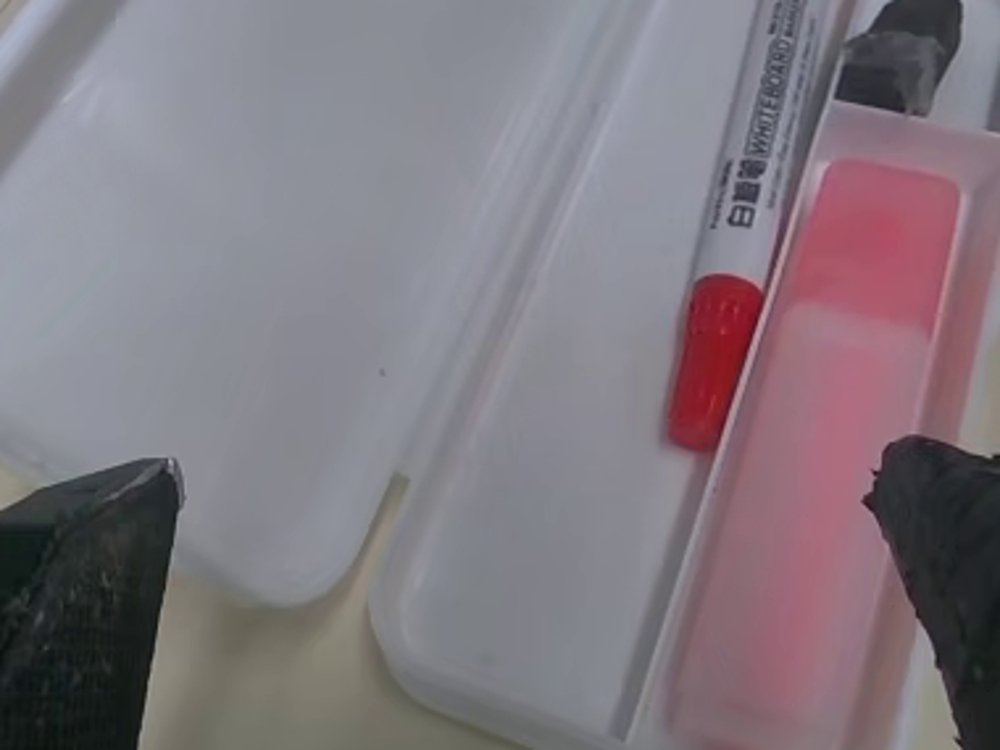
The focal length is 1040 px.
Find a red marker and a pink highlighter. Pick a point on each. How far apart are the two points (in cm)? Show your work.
Red marker: pixel (764, 127), depth ≈ 20.7 cm
Pink highlighter: pixel (788, 582), depth ≈ 17.2 cm
Gap across the image ≈ 8.6 cm
Depth gap = 20.7 - 17.2 = 3.5 cm
Distance = sqrt(gap across the image^2 + depth gap^2) = sqrt(8.6^2 + 3.5^2) = 9.3 cm
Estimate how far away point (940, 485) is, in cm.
9.2
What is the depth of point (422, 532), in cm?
18.8
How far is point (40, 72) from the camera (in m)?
0.14
